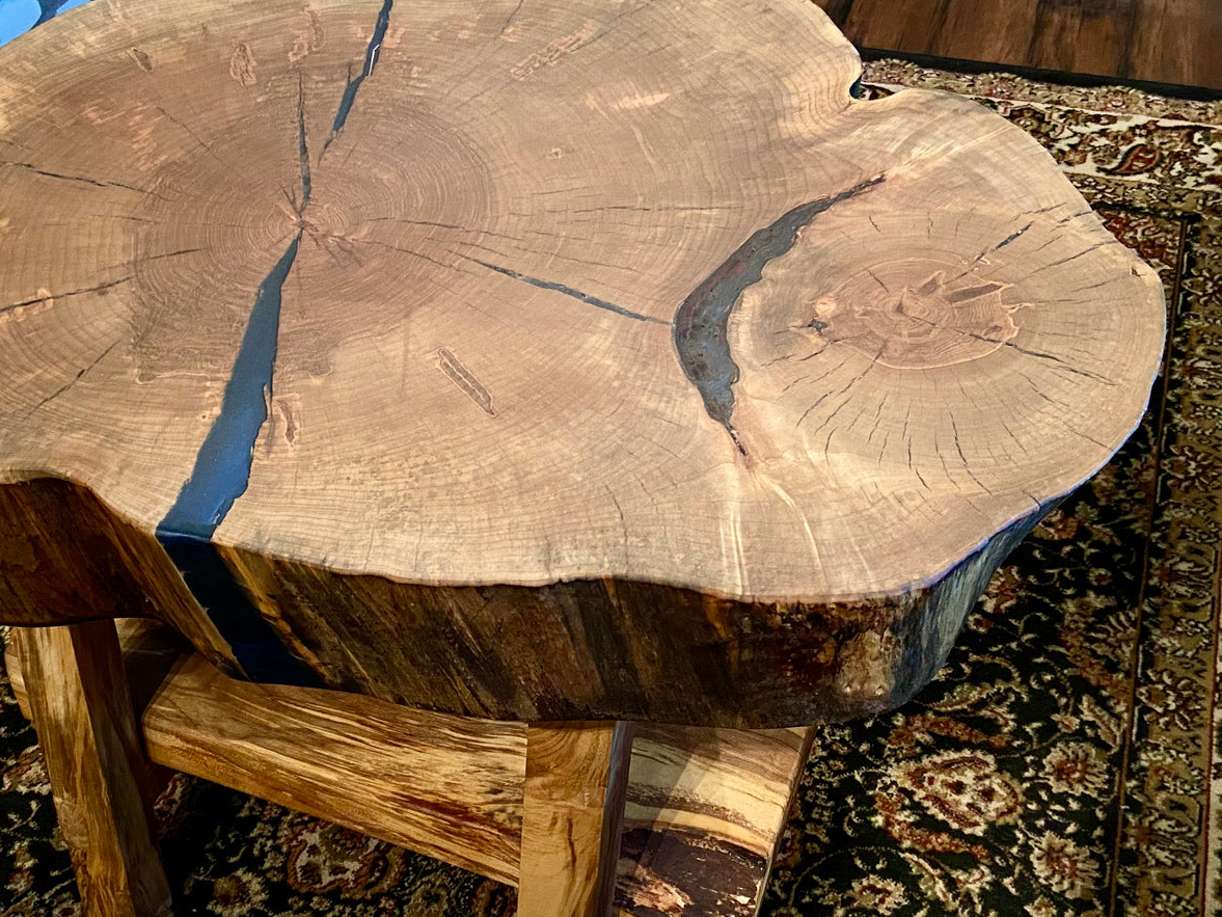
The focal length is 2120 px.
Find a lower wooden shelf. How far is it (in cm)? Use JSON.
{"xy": [477, 783], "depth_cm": 169.6}
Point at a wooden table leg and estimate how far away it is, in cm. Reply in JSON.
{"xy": [565, 906], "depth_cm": 160.2}
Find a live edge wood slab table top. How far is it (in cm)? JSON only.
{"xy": [454, 410], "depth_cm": 145.3}
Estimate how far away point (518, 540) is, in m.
1.368
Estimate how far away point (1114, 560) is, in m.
2.158
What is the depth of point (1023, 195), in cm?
156.5
